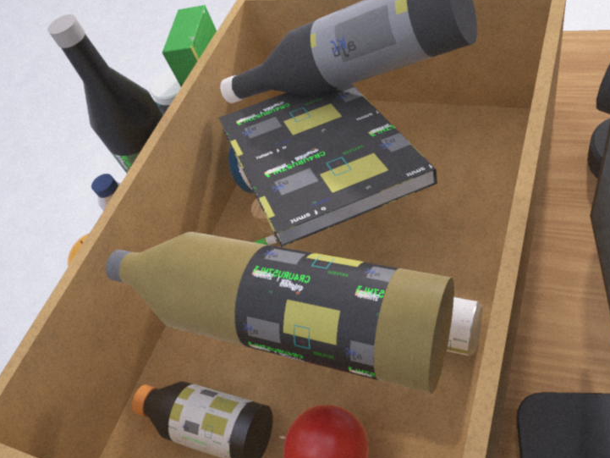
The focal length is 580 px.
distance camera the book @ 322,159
0.571 metres.
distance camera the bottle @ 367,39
0.565 metres.
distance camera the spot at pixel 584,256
0.612 metres.
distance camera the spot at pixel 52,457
0.557 metres.
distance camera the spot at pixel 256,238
0.735 metres.
